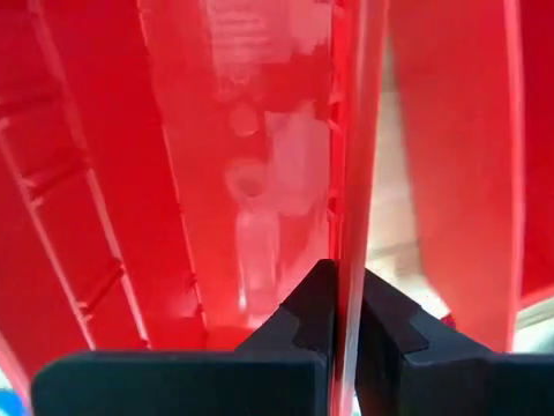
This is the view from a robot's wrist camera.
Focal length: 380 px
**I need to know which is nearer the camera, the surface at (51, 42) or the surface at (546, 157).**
the surface at (51, 42)

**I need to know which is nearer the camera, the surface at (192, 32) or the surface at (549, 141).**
the surface at (192, 32)

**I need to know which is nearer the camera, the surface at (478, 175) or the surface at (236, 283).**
the surface at (478, 175)

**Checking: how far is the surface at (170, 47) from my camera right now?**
approximately 16.5 cm

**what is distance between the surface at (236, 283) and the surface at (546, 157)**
approximately 20.6 cm

